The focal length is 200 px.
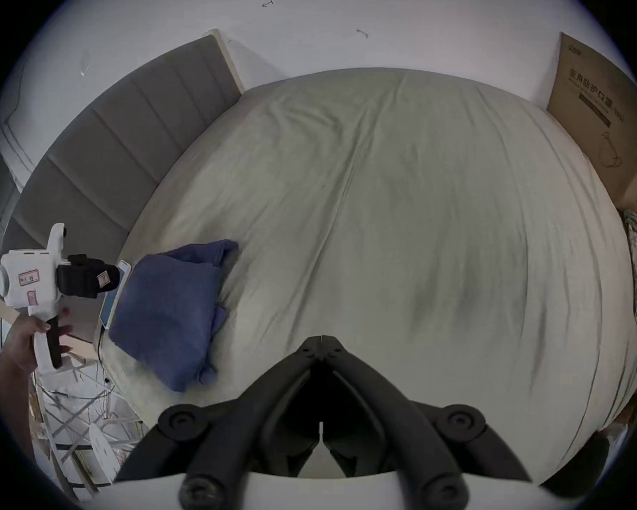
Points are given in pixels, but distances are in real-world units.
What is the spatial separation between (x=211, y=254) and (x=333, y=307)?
0.592 feet

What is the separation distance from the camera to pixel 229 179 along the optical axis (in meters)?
0.34

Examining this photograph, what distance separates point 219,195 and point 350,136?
0.26 metres

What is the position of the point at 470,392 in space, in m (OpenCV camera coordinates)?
(0.145, 0.132, 0.127)

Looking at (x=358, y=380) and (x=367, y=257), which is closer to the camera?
(x=358, y=380)

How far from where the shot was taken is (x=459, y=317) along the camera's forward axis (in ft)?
0.53

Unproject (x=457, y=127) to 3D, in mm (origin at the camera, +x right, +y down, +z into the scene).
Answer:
(279, -258, 291)

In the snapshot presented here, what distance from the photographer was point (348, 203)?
25.1 cm

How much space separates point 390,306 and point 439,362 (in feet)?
0.24

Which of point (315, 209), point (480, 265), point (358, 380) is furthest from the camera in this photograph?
point (315, 209)

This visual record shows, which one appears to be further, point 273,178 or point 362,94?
point 362,94

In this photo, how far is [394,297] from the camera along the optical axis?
0.617 feet

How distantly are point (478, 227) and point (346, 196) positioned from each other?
176mm

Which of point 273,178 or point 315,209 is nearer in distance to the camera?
point 315,209

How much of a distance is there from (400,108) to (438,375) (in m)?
0.49

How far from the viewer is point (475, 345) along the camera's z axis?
14.6cm

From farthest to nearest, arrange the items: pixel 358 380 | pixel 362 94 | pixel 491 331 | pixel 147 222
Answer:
pixel 362 94 → pixel 147 222 → pixel 491 331 → pixel 358 380

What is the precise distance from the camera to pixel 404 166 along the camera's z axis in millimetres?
263

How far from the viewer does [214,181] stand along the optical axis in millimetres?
354

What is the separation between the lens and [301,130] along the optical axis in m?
0.37

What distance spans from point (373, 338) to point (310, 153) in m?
0.30

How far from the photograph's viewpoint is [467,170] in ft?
0.78

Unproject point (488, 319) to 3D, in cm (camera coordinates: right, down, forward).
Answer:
(17.4, 6.7, 15.2)
